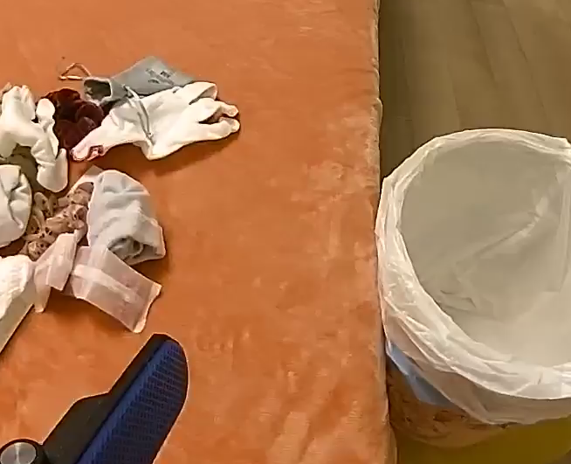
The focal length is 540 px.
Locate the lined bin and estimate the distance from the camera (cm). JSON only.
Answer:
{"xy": [524, 275], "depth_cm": 54.2}

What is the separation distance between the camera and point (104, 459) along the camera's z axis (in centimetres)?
8.5

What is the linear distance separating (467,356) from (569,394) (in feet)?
0.244

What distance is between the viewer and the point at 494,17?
149.6 cm

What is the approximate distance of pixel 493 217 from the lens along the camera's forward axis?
518 millimetres

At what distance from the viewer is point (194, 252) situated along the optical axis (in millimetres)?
409

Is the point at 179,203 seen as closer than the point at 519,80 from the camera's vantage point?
Yes

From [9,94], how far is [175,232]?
197 mm

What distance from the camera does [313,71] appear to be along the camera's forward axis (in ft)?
1.768

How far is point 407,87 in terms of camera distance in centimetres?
127.1

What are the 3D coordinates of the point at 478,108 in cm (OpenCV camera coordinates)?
(46.7, -30.2, 124.4)

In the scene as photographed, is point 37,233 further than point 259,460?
Yes

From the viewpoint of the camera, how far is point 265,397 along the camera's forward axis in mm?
345

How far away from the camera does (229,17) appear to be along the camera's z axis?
588 millimetres

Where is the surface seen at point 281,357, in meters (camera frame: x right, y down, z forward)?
(-0.005, 0.085, 0.362)

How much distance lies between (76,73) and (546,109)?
116.3 cm

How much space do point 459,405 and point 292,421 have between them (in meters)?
0.123

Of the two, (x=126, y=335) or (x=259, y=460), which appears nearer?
(x=259, y=460)
